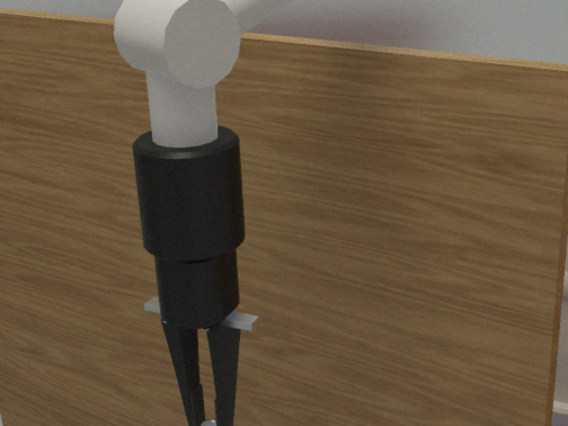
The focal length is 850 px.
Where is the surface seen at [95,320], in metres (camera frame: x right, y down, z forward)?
(-0.222, 0.126, 1.013)

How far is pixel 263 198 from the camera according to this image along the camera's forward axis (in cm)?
79.3

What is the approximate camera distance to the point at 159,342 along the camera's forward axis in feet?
3.145

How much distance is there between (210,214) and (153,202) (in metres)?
0.039

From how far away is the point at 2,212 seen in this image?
40.90 inches

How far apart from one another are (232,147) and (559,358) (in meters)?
0.607

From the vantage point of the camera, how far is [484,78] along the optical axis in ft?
2.050

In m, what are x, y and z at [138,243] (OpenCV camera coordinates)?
(-0.156, 0.033, 0.918)

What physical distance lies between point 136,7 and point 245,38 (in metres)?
0.194

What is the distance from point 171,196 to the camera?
56.9 cm

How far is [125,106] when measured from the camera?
85.2 centimetres

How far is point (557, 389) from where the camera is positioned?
3.372 ft

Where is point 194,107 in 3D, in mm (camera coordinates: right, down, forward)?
(-59, -69, 562)

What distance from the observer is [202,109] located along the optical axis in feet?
1.859

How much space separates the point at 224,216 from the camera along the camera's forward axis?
23.03 inches
